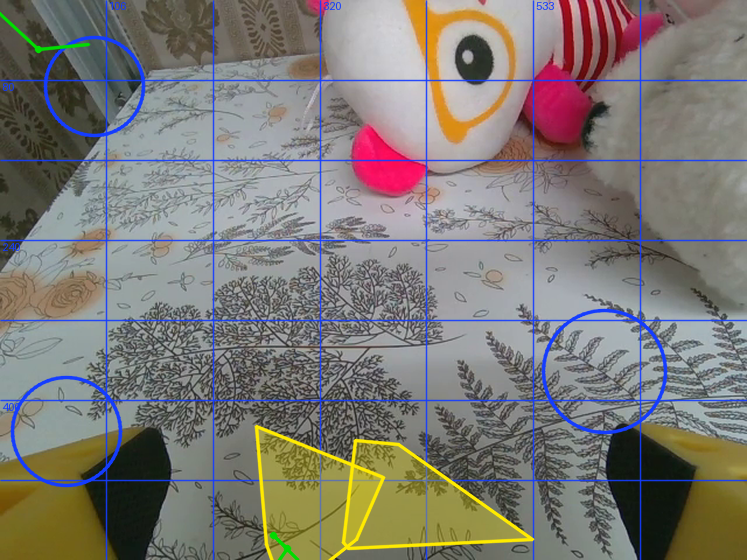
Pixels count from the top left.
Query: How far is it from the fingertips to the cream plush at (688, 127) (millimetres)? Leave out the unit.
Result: 128
